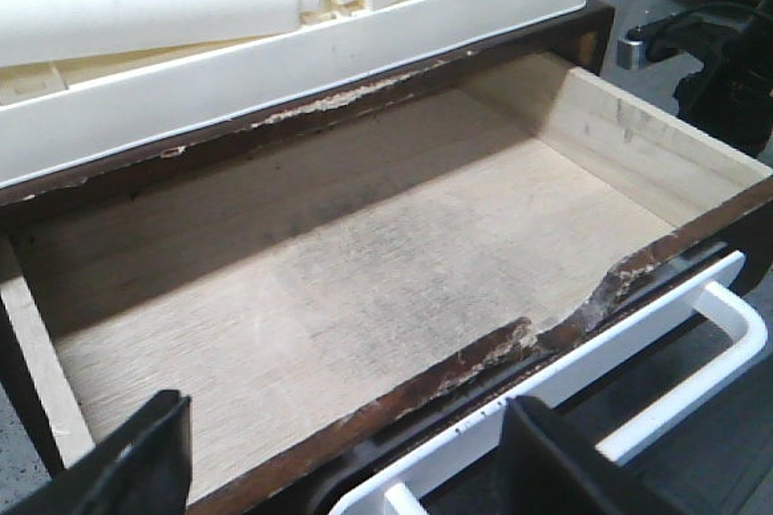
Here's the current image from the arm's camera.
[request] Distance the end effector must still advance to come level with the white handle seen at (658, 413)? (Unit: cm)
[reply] approximately 8.9 cm
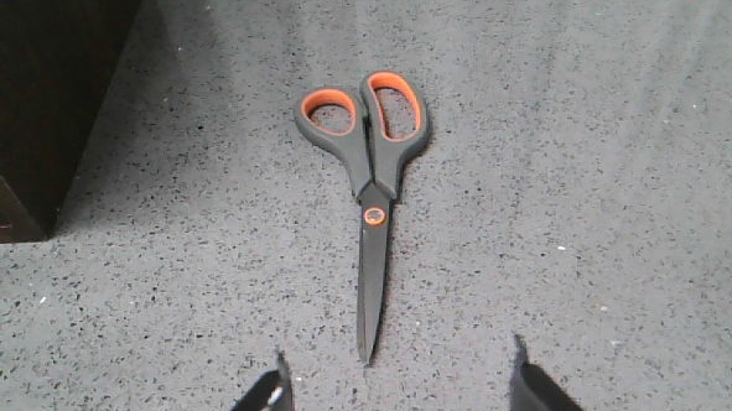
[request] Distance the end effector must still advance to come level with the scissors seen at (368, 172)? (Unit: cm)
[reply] approximately 22.2 cm
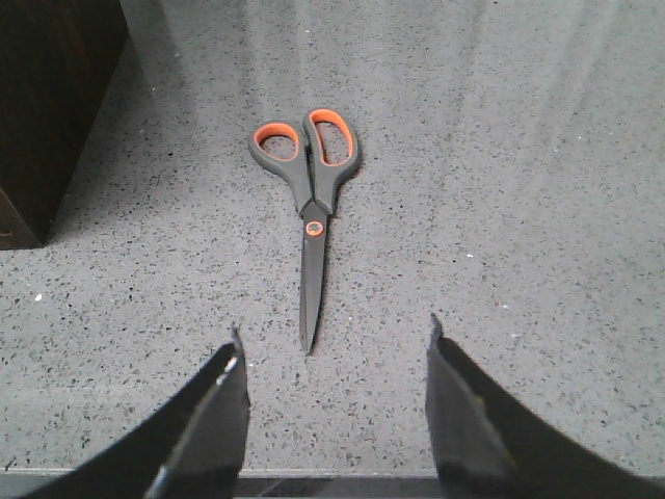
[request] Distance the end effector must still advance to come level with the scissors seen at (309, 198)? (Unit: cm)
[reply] approximately 21.8 cm
